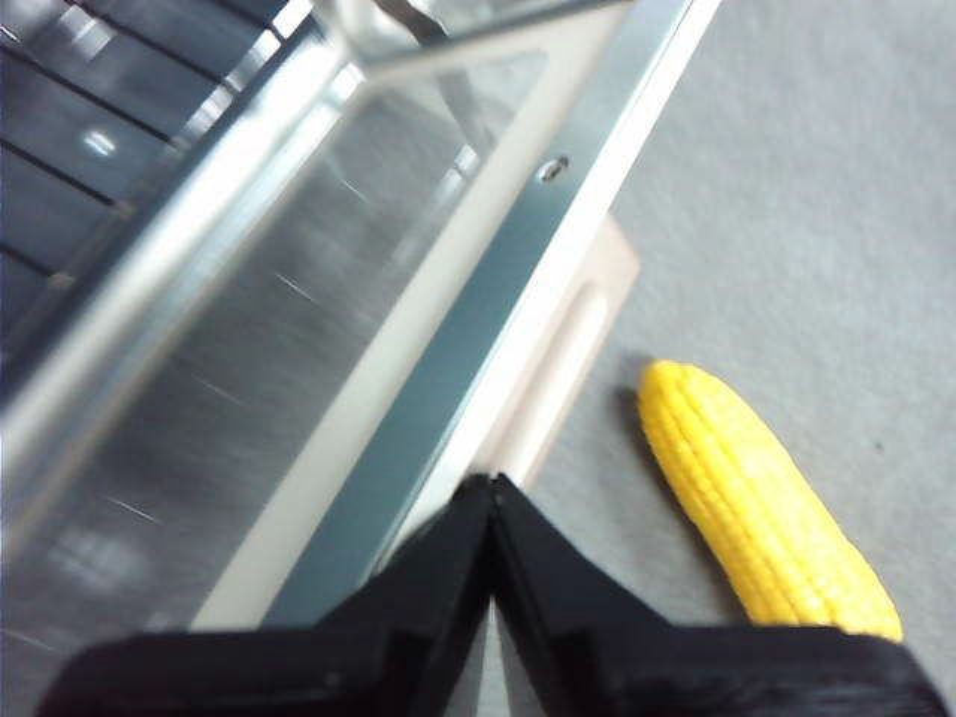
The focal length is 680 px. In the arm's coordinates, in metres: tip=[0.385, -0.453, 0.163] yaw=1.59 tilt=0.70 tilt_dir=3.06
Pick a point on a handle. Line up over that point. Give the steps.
Handle: pixel (560, 375)
Where the gripper would land: (459, 563)
Offset right in the picture ≈ 0.017 m
Offset up in the picture ≈ 0.033 m
Picture right, in the arm's axes = (cos(yaw), sin(yaw)) = (cos(1.59), sin(1.59)) = (-0.019, 1.000)
Picture up, in the arm's axes = (-sin(yaw), cos(yaw)) = (-1.000, -0.019)
Move = offset right × picture right + offset up × picture up = 0.017 × (-0.019, 1.000) + 0.033 × (-1.000, -0.019) = (-0.033, 0.016) m
Target = tip + move = (0.385, -0.453) + (-0.033, 0.016) = (0.352, -0.437) m
Length of the move = √((-0.033)² + 0.016²) = 0.037 m
Already lined up (within 0.02 m)? 0.037 ≥ 0.02, so no
